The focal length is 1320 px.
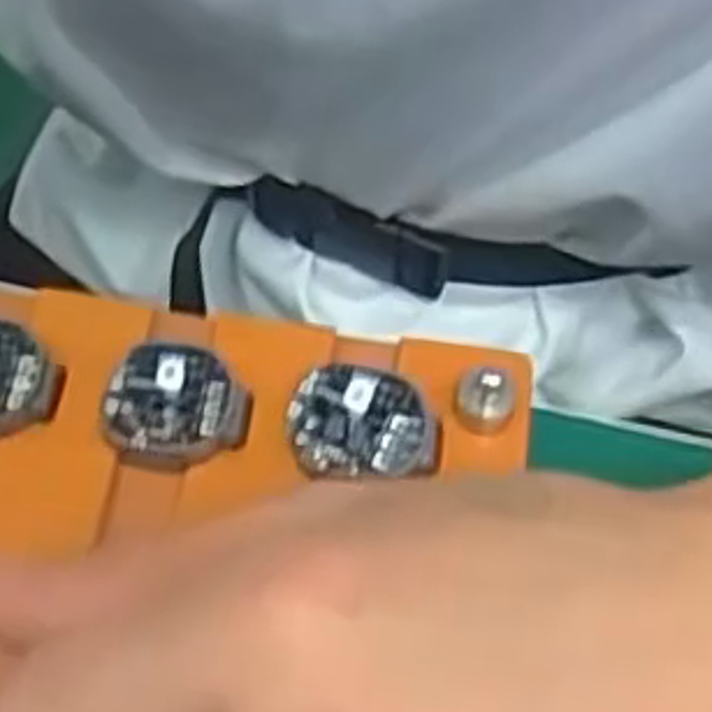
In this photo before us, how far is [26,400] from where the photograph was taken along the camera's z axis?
0.895 ft

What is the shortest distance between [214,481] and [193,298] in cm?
21.2

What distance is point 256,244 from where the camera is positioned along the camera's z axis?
49.1cm

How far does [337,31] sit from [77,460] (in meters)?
0.128

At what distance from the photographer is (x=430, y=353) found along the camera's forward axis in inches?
11.17

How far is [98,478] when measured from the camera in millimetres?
268

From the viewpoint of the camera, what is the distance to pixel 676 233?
14.70 inches

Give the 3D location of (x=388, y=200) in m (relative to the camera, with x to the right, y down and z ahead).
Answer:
(0.011, -0.052, 0.438)

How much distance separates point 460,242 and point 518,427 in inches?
7.07

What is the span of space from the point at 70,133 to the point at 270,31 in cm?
21.4

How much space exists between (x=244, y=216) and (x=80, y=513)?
0.242 metres

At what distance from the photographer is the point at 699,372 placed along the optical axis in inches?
18.49

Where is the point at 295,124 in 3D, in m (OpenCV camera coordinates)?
(-0.018, -0.069, 0.388)

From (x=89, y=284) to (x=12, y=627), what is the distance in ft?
1.048

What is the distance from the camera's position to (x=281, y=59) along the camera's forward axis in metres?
0.345

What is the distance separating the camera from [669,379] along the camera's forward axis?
473mm

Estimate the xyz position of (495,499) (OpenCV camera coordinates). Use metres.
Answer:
(0.022, 0.022, 0.211)

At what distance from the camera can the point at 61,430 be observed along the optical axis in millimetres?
273
